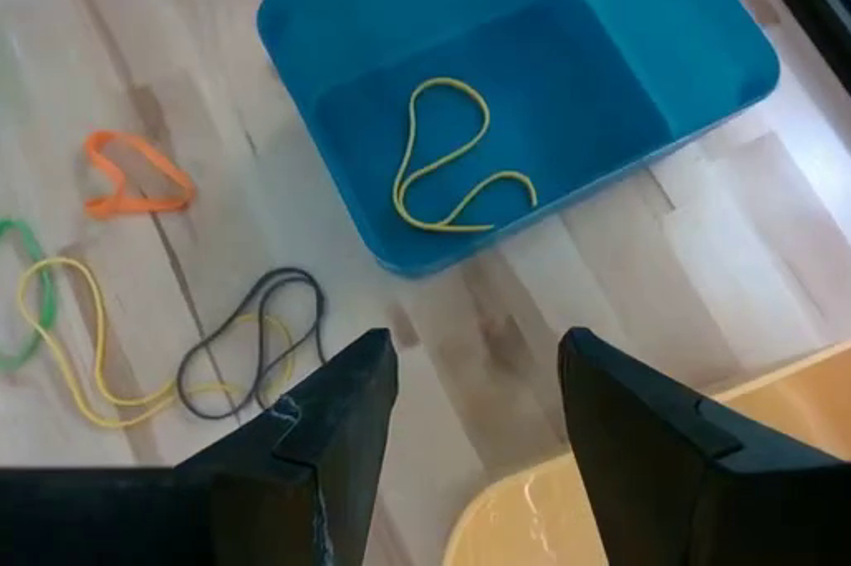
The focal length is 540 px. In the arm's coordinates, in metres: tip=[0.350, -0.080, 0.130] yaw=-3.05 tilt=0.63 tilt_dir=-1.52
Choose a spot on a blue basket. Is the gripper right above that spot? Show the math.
Blue basket: at (615, 58)
Where the gripper would land: (448, 386)
Error right in the picture ≈ 0.089 m
Error up in the picture ≈ 0.171 m
Picture right, in the arm's axes = (cos(yaw), sin(yaw)) = (cos(-3.05), sin(-3.05)) = (-0.996, -0.091)
Picture up, in the arm's axes = (-sin(yaw), cos(yaw)) = (0.091, -0.996)
Move = error right * picture right + error up * picture up = 0.089 * (-0.996, -0.091) + 0.171 * (0.091, -0.996) = (-0.073, -0.178) m
New position = tip + move = (0.350, -0.080) + (-0.073, -0.178) = (0.277, -0.258) m
Distance to move = sqrt((-0.073)^2 + (-0.178)^2) = 0.192 m
Lined up (within 0.02 m)? 0.192 >= 0.02, so no
